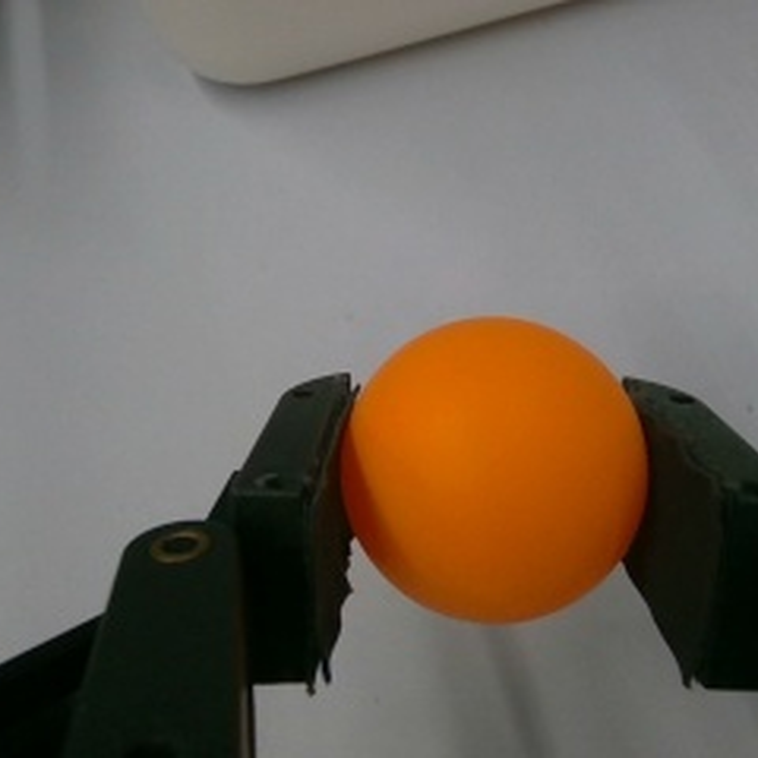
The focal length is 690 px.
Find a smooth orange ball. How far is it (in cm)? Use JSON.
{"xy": [494, 443], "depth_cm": 6.6}
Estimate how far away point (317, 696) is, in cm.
14.6
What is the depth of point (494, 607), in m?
0.070
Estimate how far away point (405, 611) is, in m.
0.153
